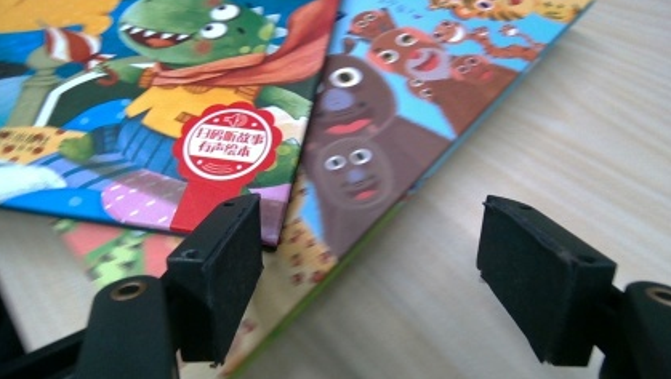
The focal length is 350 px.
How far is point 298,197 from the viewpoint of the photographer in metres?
0.119

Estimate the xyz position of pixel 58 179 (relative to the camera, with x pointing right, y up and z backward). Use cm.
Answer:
(-8.4, 0.3, -10.5)

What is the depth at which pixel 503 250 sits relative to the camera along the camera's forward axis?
0.276 ft

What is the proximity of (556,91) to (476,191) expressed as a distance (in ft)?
0.269

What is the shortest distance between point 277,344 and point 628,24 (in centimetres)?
26.7

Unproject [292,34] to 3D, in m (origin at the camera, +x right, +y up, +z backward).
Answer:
(-0.019, 0.069, -0.154)

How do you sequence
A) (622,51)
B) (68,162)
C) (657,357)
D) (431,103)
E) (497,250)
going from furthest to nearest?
(622,51) > (431,103) > (68,162) > (497,250) > (657,357)

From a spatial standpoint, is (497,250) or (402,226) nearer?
(497,250)

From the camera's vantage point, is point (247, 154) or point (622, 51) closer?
point (247, 154)

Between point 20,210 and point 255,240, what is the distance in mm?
81

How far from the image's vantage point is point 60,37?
154 millimetres

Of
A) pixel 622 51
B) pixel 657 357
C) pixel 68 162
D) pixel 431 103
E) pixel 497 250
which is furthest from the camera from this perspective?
pixel 622 51

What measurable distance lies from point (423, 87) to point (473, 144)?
4.4 cm

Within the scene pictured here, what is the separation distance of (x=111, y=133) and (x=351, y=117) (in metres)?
0.084

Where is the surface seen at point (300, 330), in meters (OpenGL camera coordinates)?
(-0.013, -0.051, -0.125)

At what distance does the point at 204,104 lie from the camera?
124 millimetres

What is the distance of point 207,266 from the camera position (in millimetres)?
63

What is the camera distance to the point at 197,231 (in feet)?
0.241

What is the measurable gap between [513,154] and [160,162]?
0.149 m

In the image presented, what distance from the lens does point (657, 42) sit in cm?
20.1

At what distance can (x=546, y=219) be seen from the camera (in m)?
0.080

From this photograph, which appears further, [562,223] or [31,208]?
[562,223]

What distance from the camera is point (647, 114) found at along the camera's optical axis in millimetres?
174
